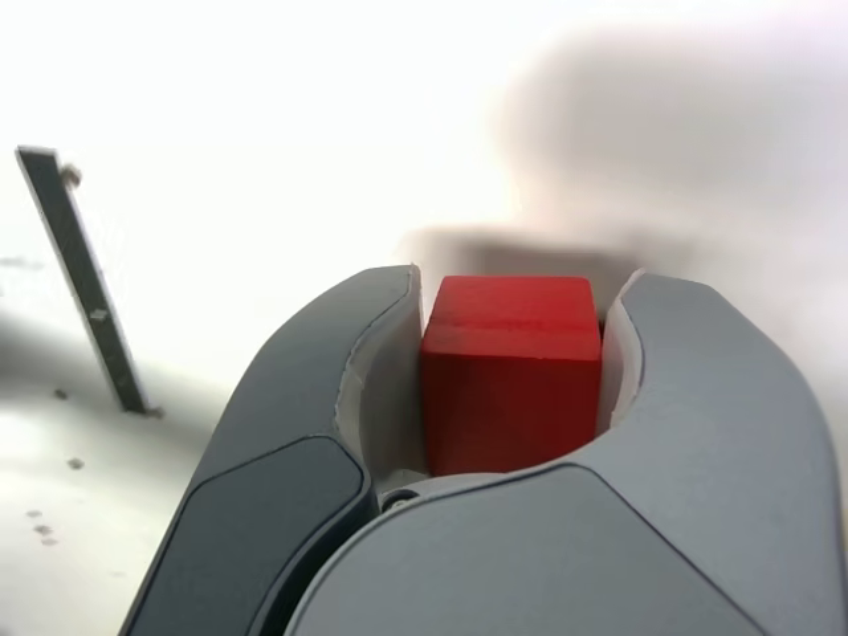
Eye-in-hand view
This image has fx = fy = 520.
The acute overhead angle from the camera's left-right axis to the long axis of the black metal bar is 89°.
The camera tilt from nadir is 35°.
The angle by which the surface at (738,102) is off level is 0°.
